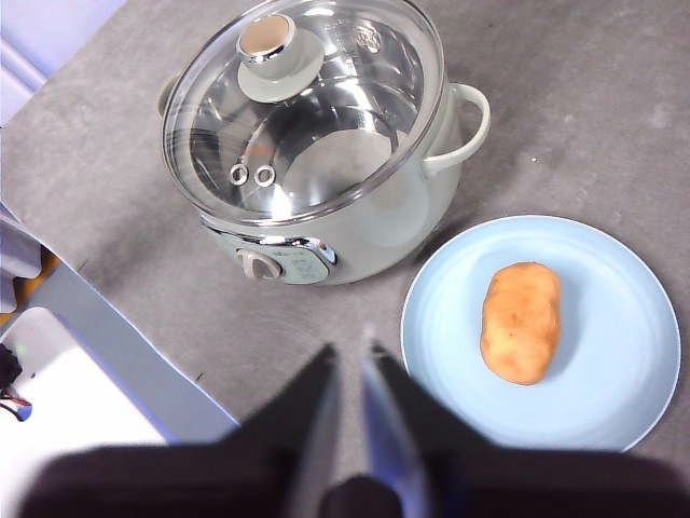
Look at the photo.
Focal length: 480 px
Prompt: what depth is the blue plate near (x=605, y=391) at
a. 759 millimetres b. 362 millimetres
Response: b.

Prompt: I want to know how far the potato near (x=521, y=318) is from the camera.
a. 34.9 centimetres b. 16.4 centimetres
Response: a.

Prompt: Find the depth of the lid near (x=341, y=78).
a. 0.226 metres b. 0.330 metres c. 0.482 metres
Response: c.

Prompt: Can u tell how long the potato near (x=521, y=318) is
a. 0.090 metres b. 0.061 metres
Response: a.

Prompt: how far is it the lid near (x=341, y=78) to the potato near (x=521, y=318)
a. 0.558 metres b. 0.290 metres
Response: b.

